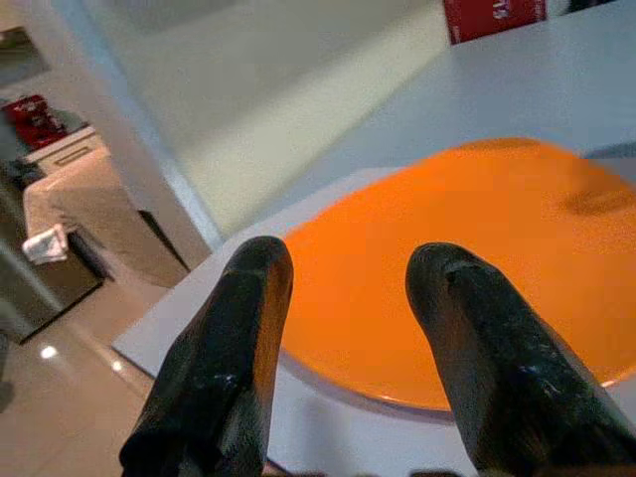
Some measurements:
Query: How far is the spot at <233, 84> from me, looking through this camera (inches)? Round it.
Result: 16 inches
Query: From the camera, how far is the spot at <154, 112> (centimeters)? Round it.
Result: 36 centimeters
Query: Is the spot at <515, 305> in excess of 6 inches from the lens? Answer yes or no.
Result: no
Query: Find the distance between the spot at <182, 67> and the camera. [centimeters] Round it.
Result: 38 centimeters
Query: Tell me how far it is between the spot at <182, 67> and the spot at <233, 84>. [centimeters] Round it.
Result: 6 centimeters
